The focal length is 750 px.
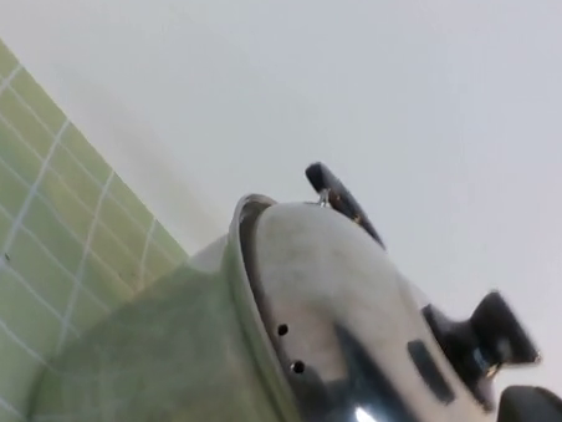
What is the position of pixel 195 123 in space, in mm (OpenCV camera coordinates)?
(-65, -67, 579)

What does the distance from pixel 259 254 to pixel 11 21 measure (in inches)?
12.91

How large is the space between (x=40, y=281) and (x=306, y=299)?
0.600ft

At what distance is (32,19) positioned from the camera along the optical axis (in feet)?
1.784

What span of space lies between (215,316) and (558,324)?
1.511 feet

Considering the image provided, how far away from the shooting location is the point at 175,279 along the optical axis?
0.338 m

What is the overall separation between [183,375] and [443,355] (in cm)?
11.3

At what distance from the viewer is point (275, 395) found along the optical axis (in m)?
0.261

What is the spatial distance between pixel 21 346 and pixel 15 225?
0.286 feet

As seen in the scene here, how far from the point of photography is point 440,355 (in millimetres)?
318

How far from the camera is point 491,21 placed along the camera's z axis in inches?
21.30

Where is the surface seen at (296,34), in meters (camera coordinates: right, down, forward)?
(0.011, -0.126, 0.548)

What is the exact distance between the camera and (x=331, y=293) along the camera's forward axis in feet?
1.008

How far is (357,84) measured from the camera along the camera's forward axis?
563 mm

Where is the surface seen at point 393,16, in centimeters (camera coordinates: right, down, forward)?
(7.9, -13.6, 54.0)

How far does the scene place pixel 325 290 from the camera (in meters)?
0.307

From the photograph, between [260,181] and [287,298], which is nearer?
[287,298]

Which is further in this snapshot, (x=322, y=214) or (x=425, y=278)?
(x=425, y=278)

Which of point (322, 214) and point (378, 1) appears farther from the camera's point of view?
point (378, 1)

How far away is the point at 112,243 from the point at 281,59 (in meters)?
0.181

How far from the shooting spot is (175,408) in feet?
0.926
